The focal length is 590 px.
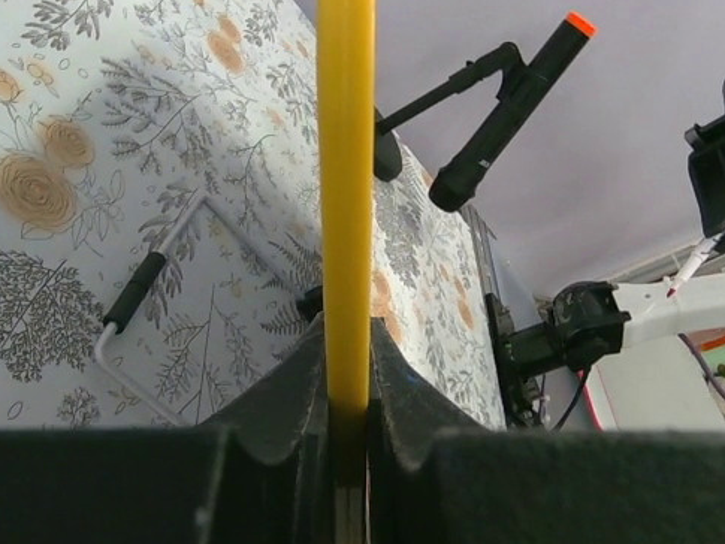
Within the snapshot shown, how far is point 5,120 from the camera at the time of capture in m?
0.265

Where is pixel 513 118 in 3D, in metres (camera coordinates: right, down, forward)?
(0.159, -0.161, 0.612)

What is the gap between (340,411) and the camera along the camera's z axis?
95 mm

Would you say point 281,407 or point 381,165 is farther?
point 381,165

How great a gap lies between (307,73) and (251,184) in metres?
0.239

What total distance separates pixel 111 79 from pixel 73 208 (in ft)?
0.344

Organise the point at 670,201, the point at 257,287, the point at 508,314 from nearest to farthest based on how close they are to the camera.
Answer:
1. the point at 257,287
2. the point at 508,314
3. the point at 670,201

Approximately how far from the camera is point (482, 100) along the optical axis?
819mm

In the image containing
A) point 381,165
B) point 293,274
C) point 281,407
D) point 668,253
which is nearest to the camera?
point 281,407

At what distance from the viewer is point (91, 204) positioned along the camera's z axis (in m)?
0.289

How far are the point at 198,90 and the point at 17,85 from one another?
0.501ft

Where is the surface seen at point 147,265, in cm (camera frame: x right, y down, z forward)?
(-10.8, -0.3, 29.1)

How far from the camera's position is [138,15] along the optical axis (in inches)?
15.50

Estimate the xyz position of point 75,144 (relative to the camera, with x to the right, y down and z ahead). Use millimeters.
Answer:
(-148, -66, 296)

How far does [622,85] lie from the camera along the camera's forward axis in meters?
0.795

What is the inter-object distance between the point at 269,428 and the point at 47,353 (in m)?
0.197

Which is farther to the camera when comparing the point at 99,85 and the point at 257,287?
the point at 257,287

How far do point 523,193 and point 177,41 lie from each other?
64.2 cm

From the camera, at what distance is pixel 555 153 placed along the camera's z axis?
876 mm

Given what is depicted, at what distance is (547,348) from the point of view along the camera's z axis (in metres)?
0.725

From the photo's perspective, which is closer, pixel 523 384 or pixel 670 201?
pixel 523 384

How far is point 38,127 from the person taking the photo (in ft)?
0.916

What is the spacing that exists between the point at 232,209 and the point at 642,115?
67.6 cm
